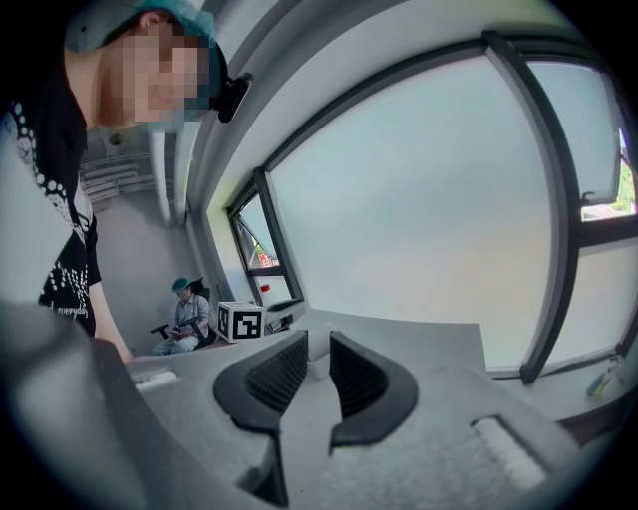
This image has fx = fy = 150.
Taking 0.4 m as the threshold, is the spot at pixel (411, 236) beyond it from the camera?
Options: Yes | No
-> Yes
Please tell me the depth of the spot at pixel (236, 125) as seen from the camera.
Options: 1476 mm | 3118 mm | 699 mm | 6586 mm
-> 699 mm
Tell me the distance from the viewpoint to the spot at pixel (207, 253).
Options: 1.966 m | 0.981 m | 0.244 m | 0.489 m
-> 1.966 m
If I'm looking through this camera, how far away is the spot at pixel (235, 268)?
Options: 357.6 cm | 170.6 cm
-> 170.6 cm
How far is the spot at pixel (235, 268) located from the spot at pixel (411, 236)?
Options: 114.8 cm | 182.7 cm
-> 182.7 cm
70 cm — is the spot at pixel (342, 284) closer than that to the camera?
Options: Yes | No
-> No
